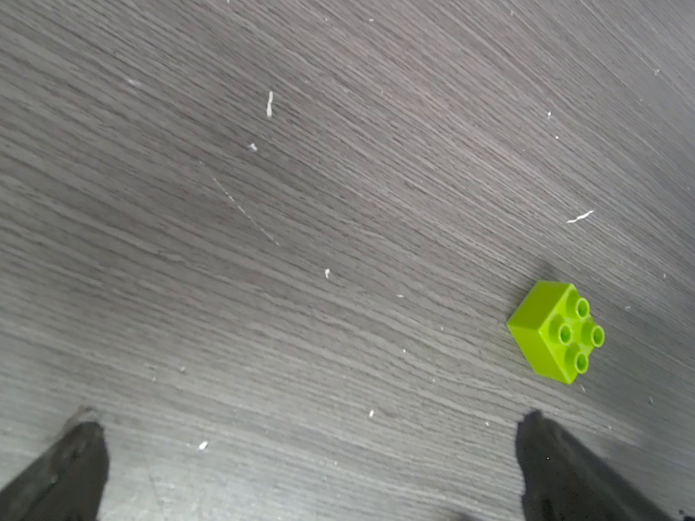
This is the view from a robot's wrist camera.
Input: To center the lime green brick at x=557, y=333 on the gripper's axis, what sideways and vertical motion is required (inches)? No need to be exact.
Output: right by 4; down by 2
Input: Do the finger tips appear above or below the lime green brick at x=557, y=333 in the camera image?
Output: below
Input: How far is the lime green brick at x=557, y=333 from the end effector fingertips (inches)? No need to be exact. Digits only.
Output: 6
